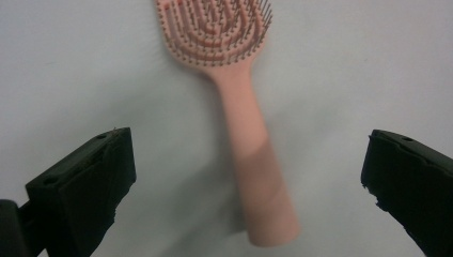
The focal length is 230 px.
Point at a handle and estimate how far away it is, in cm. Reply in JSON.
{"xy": [269, 212], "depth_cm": 13.3}
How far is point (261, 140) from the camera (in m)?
0.138
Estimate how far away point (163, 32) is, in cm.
15.9
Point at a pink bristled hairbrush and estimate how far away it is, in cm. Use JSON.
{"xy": [214, 29], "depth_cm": 14.8}
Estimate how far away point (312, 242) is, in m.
0.155
